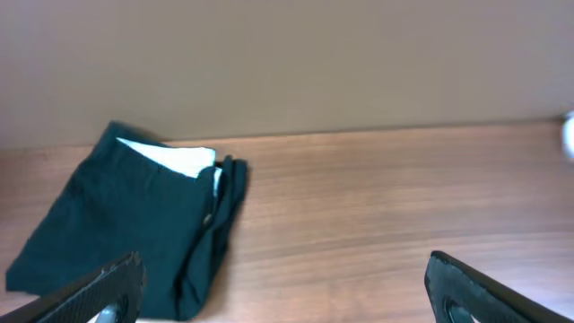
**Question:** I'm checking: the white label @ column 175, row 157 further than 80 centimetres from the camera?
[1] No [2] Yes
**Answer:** 1

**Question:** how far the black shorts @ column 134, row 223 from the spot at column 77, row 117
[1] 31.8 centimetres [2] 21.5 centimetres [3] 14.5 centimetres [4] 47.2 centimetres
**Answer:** 2

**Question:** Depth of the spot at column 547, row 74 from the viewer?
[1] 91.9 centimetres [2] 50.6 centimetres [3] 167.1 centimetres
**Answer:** 2

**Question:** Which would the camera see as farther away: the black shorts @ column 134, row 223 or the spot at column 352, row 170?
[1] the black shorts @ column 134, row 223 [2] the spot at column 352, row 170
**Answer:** 2

